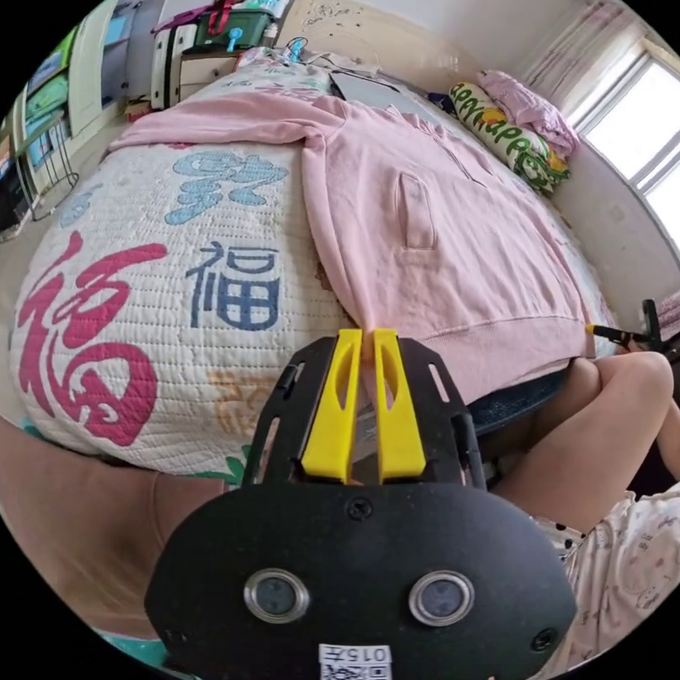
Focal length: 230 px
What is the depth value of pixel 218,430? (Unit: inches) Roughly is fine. 7 inches
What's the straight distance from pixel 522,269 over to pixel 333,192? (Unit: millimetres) 355 millimetres
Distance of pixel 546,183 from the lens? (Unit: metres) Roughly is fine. 0.98 metres
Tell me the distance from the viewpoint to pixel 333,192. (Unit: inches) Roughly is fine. 10 inches
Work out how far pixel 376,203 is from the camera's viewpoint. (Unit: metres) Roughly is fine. 0.27 metres
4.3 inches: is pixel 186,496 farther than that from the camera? yes
